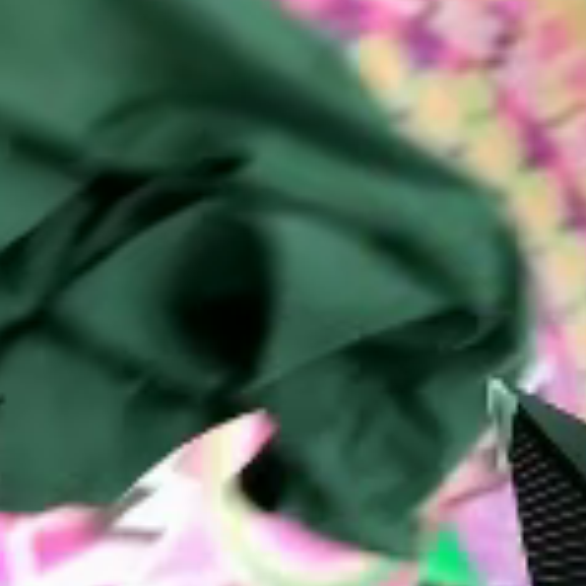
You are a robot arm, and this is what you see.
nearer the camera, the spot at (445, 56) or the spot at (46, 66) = spot at (46, 66)
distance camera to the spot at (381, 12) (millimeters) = 521
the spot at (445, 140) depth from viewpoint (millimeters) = 540
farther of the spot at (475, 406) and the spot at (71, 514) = spot at (475, 406)
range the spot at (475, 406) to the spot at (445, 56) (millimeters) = 160
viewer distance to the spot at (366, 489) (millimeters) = 507
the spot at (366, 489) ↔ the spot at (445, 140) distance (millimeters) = 161
